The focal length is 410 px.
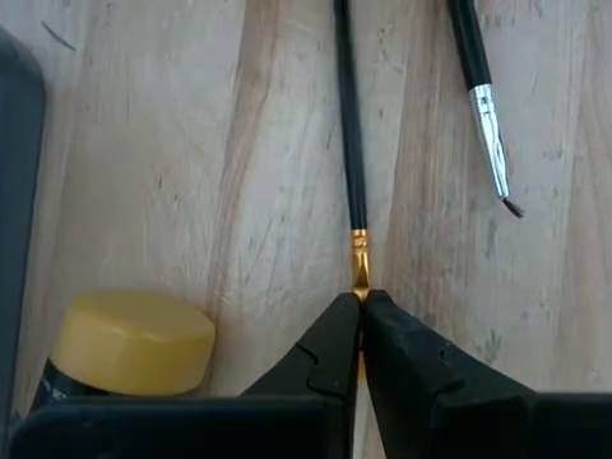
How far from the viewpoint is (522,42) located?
109 millimetres

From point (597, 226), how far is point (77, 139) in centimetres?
14.6

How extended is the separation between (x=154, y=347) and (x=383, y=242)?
0.062 m

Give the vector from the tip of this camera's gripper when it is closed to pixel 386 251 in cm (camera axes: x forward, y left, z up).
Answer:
(0.2, -0.8, 1.4)

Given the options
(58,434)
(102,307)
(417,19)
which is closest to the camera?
(58,434)

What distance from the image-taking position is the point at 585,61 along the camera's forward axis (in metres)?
0.107

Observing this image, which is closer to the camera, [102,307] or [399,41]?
[102,307]

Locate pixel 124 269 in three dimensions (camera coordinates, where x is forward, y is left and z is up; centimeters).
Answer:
(11.9, 5.2, -1.1)

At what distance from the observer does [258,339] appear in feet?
0.374

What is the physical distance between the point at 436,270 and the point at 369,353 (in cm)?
2.9

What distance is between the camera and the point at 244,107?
11.7 centimetres

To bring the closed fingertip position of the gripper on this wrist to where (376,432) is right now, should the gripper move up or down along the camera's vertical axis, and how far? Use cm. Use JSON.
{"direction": "down", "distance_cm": 3.4}

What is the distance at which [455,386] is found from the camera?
58mm

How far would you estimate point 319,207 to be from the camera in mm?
113

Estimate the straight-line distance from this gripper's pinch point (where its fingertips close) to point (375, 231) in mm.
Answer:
21

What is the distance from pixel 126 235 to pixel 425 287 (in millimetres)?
85

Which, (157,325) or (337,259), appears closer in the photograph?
(157,325)

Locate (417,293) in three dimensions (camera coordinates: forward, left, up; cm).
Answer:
(11.0, -3.0, -1.7)

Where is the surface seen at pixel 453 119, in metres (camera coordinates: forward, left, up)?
(0.110, -0.040, 0.030)

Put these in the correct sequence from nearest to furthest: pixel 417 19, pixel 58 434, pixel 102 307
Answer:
1. pixel 58 434
2. pixel 102 307
3. pixel 417 19

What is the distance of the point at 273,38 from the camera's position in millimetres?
117

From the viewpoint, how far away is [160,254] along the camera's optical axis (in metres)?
0.118

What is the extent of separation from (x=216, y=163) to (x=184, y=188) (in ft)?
0.037

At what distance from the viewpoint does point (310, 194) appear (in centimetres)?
11.4

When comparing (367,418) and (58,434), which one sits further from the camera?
(367,418)

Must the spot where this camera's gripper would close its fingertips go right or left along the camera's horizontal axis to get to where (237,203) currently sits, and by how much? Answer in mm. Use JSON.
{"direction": "left", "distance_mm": 33}
